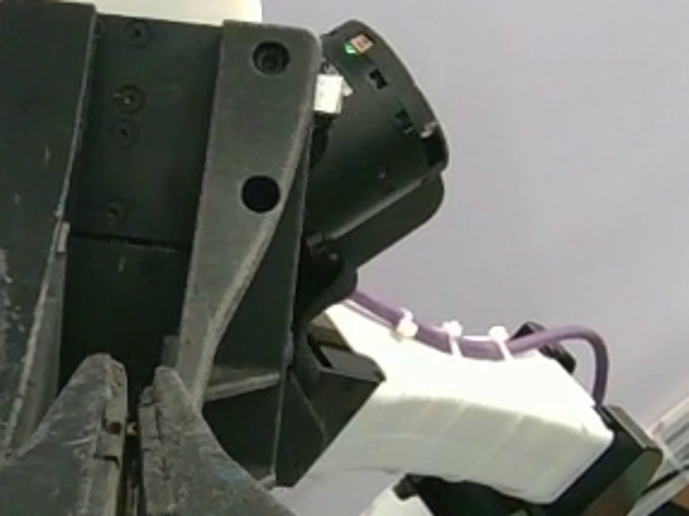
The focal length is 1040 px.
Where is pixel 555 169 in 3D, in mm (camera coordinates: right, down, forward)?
(148, -64, 792)

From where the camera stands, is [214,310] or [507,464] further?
[507,464]

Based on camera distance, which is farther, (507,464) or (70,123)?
(507,464)

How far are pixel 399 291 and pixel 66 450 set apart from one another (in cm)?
69.8

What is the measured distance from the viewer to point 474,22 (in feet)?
2.471

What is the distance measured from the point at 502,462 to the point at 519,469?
1.4 centimetres

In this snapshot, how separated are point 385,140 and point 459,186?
47.0 cm

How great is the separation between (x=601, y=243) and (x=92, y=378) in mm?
717

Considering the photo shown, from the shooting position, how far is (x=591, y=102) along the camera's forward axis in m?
0.783

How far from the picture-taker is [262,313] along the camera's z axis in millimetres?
227

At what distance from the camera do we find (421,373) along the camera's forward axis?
1.396 ft

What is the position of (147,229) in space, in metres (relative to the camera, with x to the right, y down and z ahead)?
(-0.043, -0.006, 0.225)

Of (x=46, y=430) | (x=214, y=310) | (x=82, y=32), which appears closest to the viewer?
(x=46, y=430)

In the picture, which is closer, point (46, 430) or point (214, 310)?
point (46, 430)

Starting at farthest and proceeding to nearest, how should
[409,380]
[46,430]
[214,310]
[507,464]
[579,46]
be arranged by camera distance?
[579,46] > [507,464] > [409,380] > [214,310] > [46,430]

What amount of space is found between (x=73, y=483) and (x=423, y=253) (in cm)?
70.3

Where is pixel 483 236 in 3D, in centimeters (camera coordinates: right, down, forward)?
(9.8, -1.6, 79.7)

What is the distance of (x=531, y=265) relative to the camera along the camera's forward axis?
2.658ft

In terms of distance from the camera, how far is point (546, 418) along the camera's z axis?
1.602 feet

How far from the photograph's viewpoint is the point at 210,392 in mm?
213

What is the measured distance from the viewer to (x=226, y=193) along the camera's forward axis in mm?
208

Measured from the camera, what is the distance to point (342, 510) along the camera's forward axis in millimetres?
830

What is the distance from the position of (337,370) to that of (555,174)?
0.461 metres
